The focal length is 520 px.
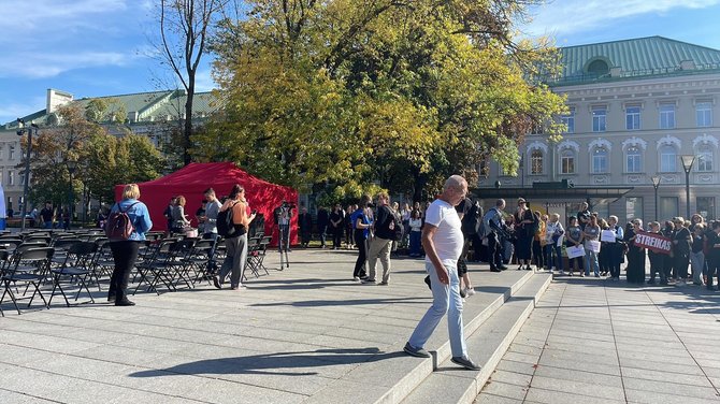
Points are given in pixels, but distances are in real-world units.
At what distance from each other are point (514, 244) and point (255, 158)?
11.0m

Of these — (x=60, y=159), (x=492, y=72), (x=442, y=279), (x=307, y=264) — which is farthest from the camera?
(x=60, y=159)

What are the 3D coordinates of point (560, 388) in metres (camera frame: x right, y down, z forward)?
(1.91, 1.78, 4.96)

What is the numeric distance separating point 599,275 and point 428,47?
11884 mm

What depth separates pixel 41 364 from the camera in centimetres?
445

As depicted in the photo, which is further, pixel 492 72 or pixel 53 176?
pixel 53 176

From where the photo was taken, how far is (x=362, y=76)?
2138 cm

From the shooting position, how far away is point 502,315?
7.69 meters

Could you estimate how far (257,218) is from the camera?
16.7 metres

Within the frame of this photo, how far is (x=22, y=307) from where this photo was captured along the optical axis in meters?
7.16

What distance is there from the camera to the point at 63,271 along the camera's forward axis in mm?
7441

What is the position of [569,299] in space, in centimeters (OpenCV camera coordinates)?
(431, 201, 1074)

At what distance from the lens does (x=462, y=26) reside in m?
23.5

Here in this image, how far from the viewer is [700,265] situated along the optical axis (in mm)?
13336

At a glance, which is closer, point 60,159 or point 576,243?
point 576,243

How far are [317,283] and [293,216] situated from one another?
10271 millimetres

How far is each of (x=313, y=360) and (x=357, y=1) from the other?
58.9 feet

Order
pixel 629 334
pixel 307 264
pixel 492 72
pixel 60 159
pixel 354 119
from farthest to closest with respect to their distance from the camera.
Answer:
1. pixel 60 159
2. pixel 492 72
3. pixel 354 119
4. pixel 307 264
5. pixel 629 334

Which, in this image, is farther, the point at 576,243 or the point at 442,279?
the point at 576,243

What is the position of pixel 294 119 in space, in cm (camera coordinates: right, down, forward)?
(-240, -303, 1920)

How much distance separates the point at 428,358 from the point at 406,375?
1.93ft

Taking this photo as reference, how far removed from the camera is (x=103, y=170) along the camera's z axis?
43.5 metres

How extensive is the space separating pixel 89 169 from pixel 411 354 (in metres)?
47.6
